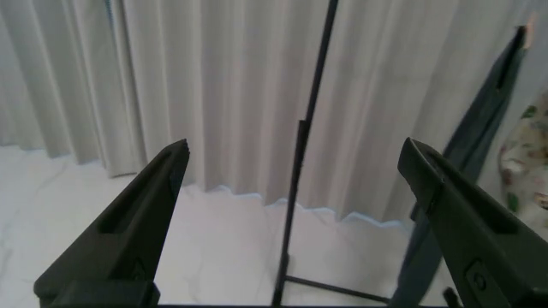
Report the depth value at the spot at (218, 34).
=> ~1.24 metres.
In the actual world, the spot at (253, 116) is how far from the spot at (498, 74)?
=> ~0.99 metres.
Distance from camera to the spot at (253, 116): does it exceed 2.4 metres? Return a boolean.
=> False
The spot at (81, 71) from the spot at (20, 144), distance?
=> ~0.77 metres.
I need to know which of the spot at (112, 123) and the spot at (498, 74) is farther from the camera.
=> The spot at (112, 123).
